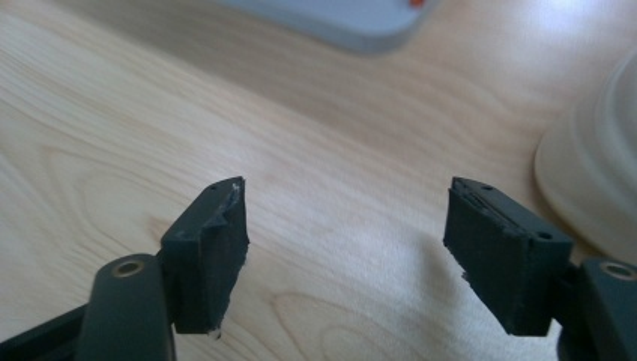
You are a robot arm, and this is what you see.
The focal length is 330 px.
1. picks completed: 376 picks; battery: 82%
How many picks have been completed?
376 picks
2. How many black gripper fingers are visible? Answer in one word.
Two
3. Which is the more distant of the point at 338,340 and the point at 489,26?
point at 489,26
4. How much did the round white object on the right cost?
Can't tell from the photo.
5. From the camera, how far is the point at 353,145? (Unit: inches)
5.4
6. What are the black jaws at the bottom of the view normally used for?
They are used to grasp and hold objects.
